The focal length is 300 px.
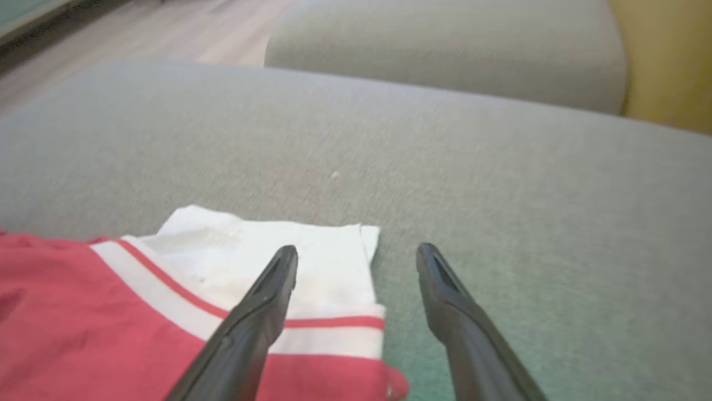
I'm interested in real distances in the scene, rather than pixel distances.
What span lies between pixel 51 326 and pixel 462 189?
0.216m

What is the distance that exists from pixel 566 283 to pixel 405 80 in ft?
1.245

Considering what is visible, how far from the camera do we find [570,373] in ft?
0.406

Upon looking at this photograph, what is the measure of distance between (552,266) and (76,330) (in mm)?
220

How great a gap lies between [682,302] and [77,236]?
1.217 ft

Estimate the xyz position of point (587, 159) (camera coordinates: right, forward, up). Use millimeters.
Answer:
(164, 212, 29)

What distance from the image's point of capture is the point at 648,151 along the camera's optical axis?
218 mm

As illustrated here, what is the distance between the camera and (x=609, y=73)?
1.317 ft

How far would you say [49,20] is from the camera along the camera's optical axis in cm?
180.5

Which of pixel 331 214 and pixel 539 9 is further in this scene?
pixel 539 9

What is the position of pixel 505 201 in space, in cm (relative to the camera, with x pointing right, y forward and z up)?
(9.4, 18.9, -0.1)

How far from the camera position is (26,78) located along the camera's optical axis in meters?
1.368

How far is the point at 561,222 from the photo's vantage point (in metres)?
0.176

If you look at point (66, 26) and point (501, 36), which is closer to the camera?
point (501, 36)

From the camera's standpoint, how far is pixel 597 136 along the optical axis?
232mm

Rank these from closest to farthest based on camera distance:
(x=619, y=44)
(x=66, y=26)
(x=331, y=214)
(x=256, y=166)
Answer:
(x=331, y=214) → (x=256, y=166) → (x=619, y=44) → (x=66, y=26)

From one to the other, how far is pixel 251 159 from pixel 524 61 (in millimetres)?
382

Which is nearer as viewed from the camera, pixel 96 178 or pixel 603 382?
pixel 603 382

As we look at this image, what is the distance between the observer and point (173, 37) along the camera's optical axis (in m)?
1.451

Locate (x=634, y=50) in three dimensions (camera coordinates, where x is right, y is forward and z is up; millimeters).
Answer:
(393, 423, 213)

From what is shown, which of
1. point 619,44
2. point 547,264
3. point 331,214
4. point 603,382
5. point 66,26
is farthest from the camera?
point 66,26

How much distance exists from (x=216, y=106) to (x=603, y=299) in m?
0.338

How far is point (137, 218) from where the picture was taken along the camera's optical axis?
0.676 ft
